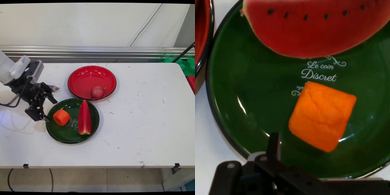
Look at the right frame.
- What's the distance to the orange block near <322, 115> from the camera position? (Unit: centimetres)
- About 21.9 cm.
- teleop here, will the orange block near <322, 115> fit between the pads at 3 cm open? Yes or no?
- No.
